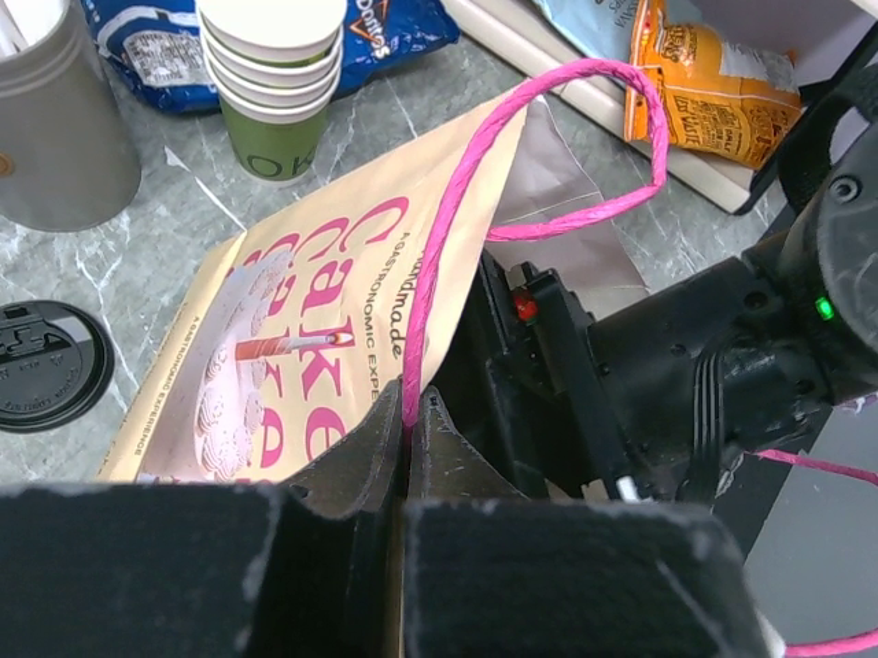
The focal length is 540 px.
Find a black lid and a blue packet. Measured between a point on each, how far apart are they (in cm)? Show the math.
Black lid: at (56, 352), depth ≈ 35.0 cm
Blue packet: at (147, 37), depth ≈ 40.0 cm
Offset in the image plane ≈ 23.8 cm
Depth offset = 40.0 - 35.0 = 5.0 cm
Straight-line distance = √(offset in the image plane² + depth offset²) = √(23.8² + 5.0²) = 24.3 cm
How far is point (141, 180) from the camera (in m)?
0.421
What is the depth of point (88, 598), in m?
0.030
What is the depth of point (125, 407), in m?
0.364
